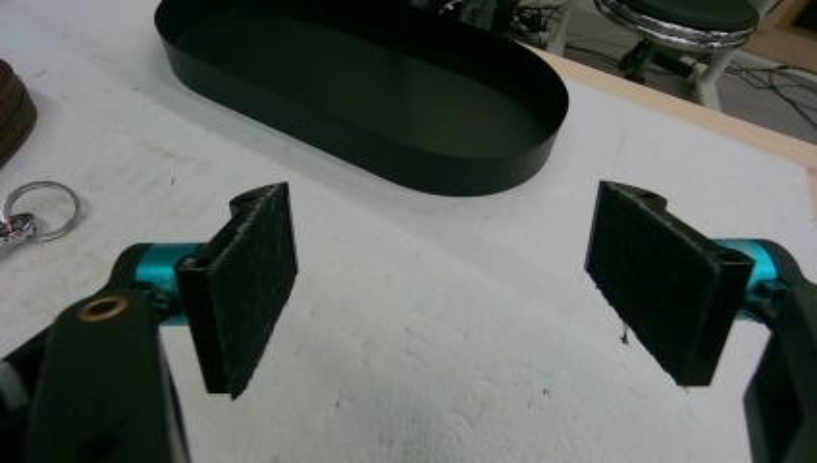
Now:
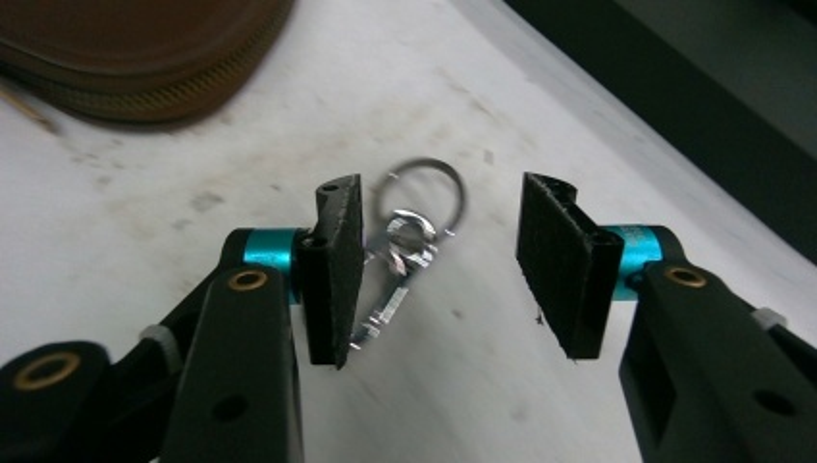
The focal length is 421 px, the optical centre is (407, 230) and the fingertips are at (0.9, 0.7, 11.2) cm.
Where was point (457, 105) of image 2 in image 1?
[152, 157]
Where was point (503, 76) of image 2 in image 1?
[189, 134]
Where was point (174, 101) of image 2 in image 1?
out of view
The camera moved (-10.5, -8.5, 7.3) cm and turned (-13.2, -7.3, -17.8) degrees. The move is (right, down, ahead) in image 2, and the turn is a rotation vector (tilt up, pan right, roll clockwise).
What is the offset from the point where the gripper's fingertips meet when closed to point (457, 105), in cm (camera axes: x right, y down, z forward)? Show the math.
In image 1: (152, 157)
Lens distortion: small
With the camera's turn undone = (152, 157) rotated by (13.2, 7.3, 17.8) degrees = (251, -10)
Shift in x = 251 - 457 = -206 px
Pixels from centre = 251 - 407 = -156 px
Depth = (focal length × move right - pixels from centre × move ahead) / shift = (421 × (-10.5) - (-156) × 7.3) / (-206) = (-4420.5 - (-1138.8)) / (-206) = -3281.7 / (-206) = 15.9 cm
Right of the camera = (x - centre x) × depth / focal length = (457 - 407) × 15.9 / 421 = 1.9 cm
Down from the camera = (y - centre y) × depth / focal length = (105 - 230) × 15.9 / 421 = -4.7 cm
Offset = (right, down, depth) - fingertips = (1.9, -4.7, 15.9) - (0.9, 0.7, 11.2) = (1.0, -5.4, 4.7) cm
Would the fingertips close on that exact spot? no
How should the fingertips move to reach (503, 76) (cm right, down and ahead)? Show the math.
In image 1: (189, 134)
Lens distortion: small
With the camera's turn undone = (189, 134) rotated by (13.2, 7.3, 17.8) degrees = (291, -25)
Shift in x = 291 - 503 = -212 px
Pixels from centre = 291 - 407 = -116 px
Depth = (focal length × move right - pixels from centre × move ahead) / shift = (421 × (-10.5) - (-116) × 7.3) / (-212) = (-4420.5 - (-846.8)) / (-212) = -3573.7 / (-212) = 16.9 cm
Right of the camera = (x - centre x) × depth / focal length = (503 - 407) × 16.9 / 421 = 3.9 cm
Down from the camera = (y - centre y) × depth / focal length = (76 - 230) × 16.9 / 421 = -6.2 cm
Offset = (right, down, depth) - fingertips = (3.9, -6.2, 16.9) - (0.9, 0.7, 11.2) = (3.0, -6.9, 5.7) cm
Would the fingertips close on that exact spot? no
